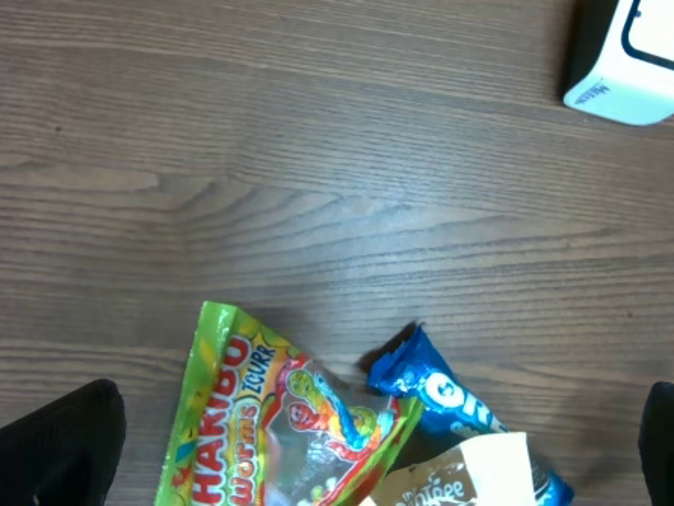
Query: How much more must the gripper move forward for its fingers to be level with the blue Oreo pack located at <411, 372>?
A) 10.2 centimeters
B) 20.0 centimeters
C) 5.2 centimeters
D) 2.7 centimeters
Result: B
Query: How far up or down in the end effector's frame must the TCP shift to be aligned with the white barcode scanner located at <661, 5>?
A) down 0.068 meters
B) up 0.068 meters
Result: B
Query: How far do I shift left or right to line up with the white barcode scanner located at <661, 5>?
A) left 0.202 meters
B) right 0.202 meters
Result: B
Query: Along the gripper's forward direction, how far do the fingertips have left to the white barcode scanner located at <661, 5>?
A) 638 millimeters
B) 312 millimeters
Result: B
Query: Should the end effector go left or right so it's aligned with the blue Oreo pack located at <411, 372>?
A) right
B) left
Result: A
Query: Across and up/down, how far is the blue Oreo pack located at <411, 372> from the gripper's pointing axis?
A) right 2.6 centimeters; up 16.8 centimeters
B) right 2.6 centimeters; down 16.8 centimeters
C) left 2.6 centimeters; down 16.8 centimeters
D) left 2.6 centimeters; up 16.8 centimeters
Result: B
